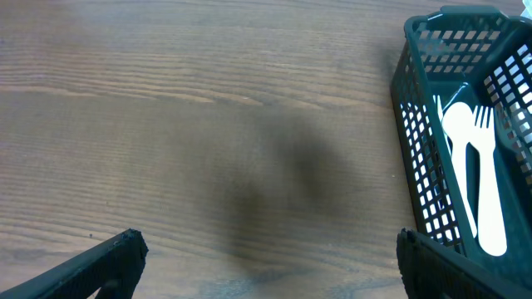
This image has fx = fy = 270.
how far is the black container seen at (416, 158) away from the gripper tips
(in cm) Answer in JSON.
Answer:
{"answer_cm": 22.2}
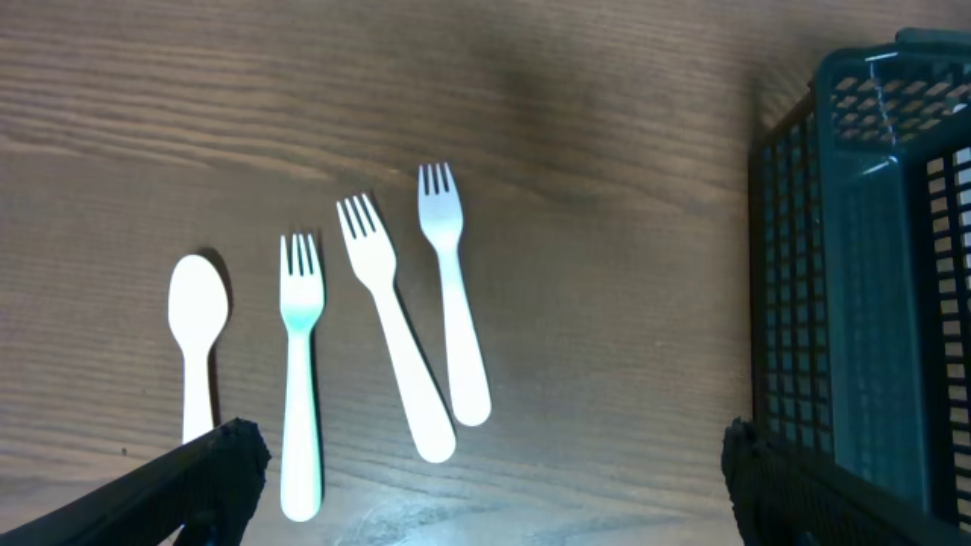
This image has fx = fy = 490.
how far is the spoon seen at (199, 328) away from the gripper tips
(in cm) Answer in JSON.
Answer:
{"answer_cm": 25.3}
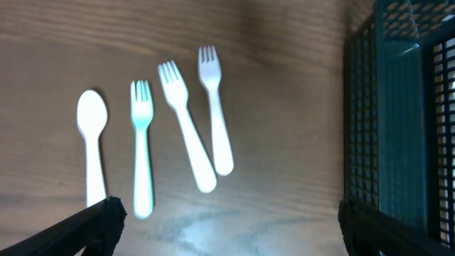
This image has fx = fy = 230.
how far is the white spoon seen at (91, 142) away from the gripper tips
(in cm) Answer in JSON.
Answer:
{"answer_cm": 24.6}
